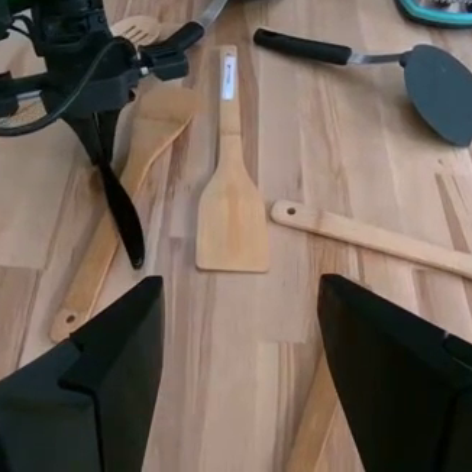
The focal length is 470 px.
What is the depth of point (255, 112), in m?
0.516
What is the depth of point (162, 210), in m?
0.437
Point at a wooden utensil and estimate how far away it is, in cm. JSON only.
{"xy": [232, 238], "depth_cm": 42.0}
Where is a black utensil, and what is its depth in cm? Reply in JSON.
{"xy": [442, 83], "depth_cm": 51.9}
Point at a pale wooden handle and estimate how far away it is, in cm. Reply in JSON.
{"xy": [293, 213], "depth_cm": 44.0}
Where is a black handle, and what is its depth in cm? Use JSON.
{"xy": [309, 49], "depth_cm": 55.8}
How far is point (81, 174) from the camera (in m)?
0.458
